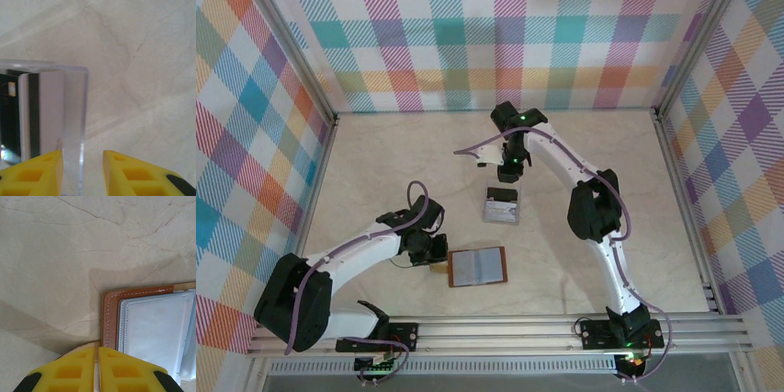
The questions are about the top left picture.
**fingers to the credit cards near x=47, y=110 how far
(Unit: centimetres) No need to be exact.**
5 cm

